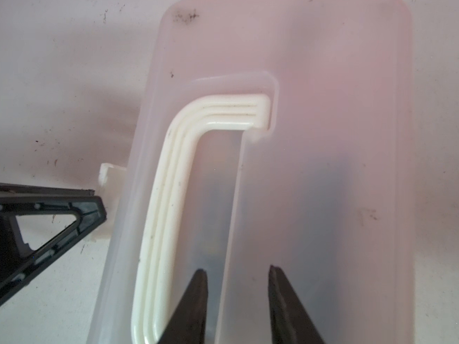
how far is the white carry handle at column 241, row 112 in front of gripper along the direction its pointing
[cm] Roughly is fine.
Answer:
5 cm.
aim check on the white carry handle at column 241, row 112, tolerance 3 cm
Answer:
No.
